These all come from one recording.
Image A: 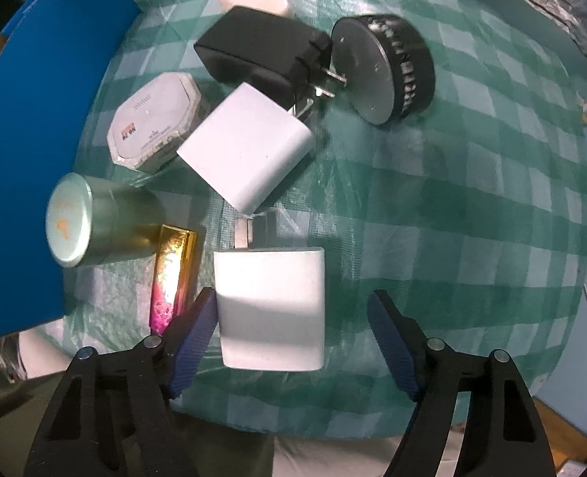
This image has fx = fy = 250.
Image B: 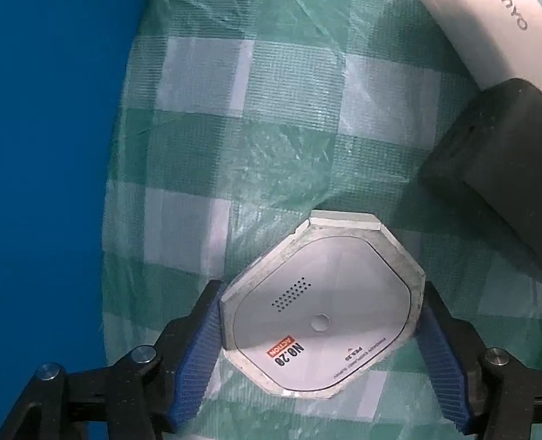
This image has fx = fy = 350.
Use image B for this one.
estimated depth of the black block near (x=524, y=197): 0.072 m.
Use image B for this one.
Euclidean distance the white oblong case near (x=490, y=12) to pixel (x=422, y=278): 0.089 m.
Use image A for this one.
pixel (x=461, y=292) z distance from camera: 0.129 m.
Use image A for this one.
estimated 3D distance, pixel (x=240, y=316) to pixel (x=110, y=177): 0.134 m.
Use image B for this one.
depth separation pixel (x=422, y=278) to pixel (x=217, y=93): 0.022 m.
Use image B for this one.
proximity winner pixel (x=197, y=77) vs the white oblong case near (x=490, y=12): The white oblong case near (x=490, y=12).
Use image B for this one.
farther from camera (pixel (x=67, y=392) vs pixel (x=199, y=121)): Pixel (x=199, y=121).
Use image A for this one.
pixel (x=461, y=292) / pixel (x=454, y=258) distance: 0.024 m.
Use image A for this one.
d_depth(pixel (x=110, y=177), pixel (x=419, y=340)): 0.065 m.
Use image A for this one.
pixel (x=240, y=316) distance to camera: 0.107 m.
